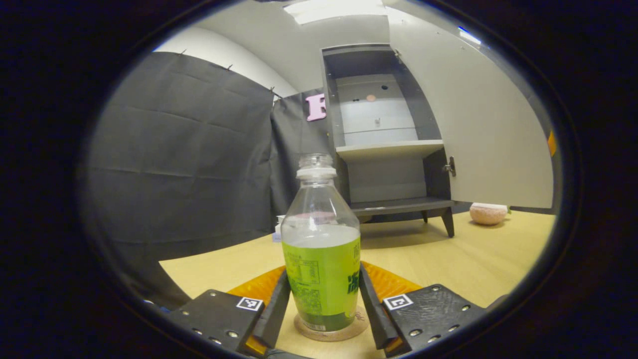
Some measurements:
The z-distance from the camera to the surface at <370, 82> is 74 cm.
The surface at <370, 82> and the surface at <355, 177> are 67 cm apart.
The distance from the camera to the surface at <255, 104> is 114 cm.
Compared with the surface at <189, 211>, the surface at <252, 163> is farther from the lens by 43 cm.
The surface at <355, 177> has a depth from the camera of 71 cm.
